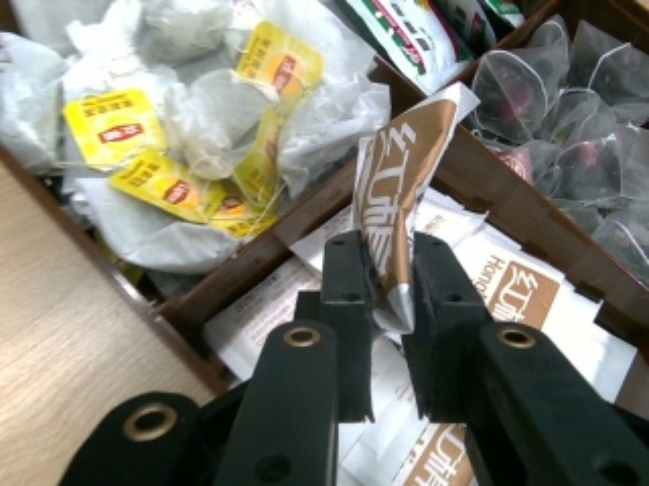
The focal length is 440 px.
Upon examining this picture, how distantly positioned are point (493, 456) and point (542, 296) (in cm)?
10.7

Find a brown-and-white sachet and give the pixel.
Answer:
[398,179]

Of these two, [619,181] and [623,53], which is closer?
[619,181]

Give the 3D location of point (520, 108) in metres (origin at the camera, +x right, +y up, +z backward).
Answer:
(0.083, 0.057, -0.183)

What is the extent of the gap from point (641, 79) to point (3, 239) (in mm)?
287

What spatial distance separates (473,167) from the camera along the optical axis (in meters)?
0.17

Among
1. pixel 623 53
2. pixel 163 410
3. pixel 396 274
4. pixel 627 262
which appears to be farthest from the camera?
pixel 623 53

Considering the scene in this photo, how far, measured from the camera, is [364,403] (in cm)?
8.1

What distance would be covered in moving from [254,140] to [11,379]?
0.12 m

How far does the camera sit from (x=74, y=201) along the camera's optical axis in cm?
13.2

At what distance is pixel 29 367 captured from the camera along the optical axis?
15.5 cm

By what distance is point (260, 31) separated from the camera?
0.563 feet

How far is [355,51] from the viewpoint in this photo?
0.557ft

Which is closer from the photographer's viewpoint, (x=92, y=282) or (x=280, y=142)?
(x=280, y=142)

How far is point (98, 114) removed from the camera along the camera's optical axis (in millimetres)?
158

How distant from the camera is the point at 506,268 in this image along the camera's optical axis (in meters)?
0.17

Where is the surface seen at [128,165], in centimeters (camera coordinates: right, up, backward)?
(-6.6, 2.6, -14.9)

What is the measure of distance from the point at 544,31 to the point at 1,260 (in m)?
0.26
